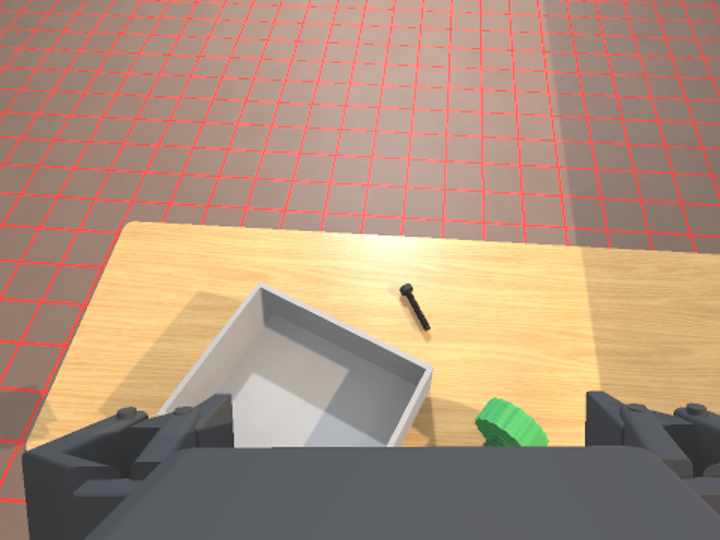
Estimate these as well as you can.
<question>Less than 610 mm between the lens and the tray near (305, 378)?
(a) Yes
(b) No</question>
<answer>a</answer>
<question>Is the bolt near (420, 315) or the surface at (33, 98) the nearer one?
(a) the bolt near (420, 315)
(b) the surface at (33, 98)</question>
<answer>a</answer>
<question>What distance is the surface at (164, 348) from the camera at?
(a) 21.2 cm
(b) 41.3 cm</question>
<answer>b</answer>
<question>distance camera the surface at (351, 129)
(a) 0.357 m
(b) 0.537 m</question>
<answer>b</answer>
